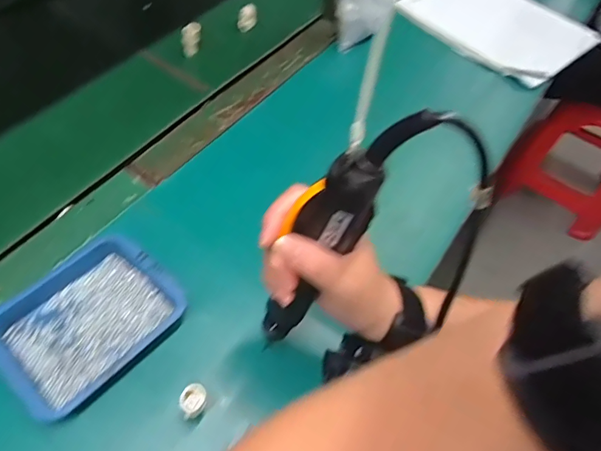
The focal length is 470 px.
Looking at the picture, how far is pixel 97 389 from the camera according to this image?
382mm

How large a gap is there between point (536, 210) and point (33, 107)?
140.0 cm

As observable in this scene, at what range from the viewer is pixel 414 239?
0.57m

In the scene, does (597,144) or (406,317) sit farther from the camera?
(597,144)

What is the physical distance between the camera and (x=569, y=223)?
4.956ft

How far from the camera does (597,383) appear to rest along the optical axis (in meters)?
0.14

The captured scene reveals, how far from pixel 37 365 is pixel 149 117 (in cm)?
34.1

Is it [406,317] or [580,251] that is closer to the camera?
[406,317]

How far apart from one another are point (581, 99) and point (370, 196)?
1.22 metres

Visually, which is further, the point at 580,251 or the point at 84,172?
the point at 580,251

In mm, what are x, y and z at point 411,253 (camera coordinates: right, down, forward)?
(131, 33, 578)

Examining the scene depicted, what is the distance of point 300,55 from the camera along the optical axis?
703mm

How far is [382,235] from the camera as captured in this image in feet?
1.88

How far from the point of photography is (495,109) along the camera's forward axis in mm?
788

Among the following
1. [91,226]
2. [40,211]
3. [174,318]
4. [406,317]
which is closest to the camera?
[406,317]

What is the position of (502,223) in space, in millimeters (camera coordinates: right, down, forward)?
(637, -5, 1552)

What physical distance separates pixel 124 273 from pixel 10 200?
0.648 ft

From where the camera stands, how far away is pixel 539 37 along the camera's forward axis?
87.3 centimetres

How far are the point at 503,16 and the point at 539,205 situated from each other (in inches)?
30.65

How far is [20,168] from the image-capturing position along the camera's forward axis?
533 millimetres

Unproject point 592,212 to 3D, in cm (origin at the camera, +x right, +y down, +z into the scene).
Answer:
(86.5, -3.9, 148.0)

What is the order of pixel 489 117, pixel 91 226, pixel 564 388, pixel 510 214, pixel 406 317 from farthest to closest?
pixel 510 214
pixel 489 117
pixel 91 226
pixel 406 317
pixel 564 388

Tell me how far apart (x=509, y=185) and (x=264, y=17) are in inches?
40.45
